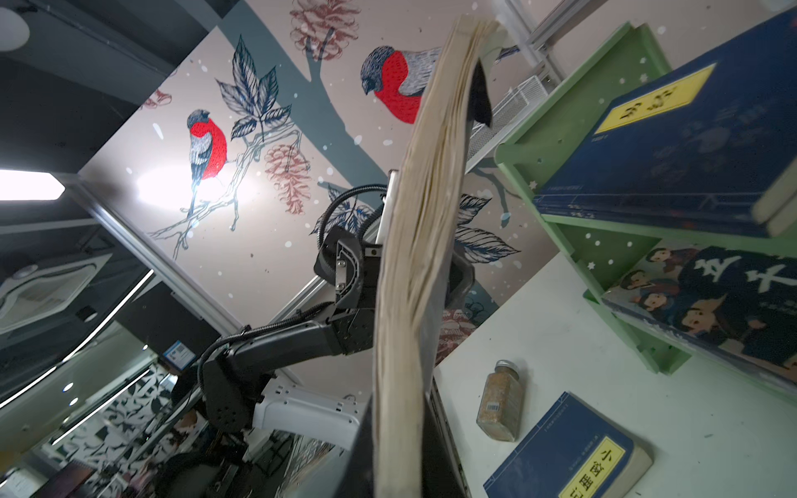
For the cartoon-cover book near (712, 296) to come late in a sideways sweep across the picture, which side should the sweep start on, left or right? left
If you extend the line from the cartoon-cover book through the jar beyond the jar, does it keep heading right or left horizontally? left
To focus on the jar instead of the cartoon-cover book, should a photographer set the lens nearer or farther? farther
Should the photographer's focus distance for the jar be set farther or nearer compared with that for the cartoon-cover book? farther
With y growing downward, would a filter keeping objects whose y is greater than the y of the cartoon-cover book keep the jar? yes
